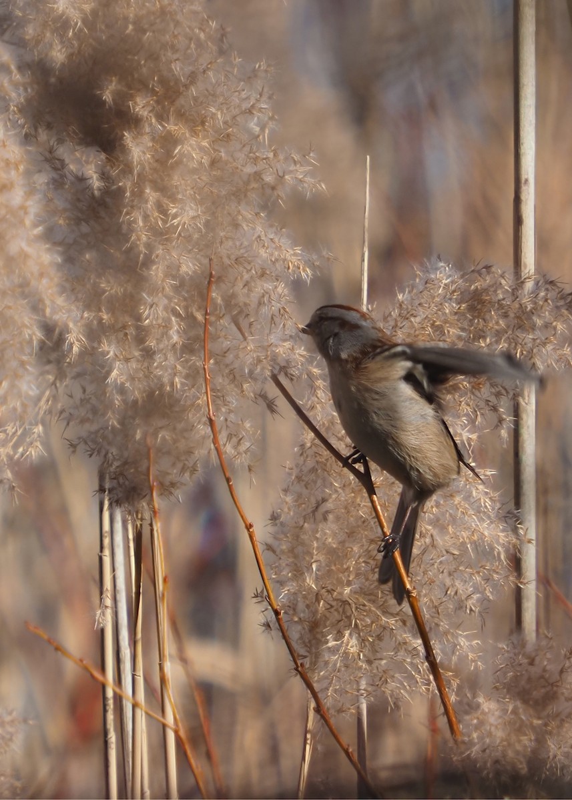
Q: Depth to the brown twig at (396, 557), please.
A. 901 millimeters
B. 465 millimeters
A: B
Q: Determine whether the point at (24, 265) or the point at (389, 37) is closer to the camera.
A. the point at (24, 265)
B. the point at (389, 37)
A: A
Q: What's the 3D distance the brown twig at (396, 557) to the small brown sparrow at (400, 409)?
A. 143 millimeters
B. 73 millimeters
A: B
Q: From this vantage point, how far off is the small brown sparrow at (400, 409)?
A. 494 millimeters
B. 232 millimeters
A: A
